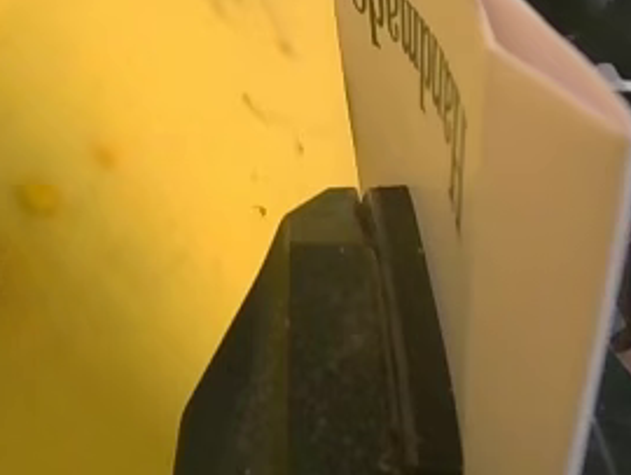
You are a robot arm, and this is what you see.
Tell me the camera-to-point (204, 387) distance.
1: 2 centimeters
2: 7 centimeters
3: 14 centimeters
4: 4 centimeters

2

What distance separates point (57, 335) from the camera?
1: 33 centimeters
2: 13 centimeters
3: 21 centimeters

2

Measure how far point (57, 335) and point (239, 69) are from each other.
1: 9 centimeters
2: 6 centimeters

1

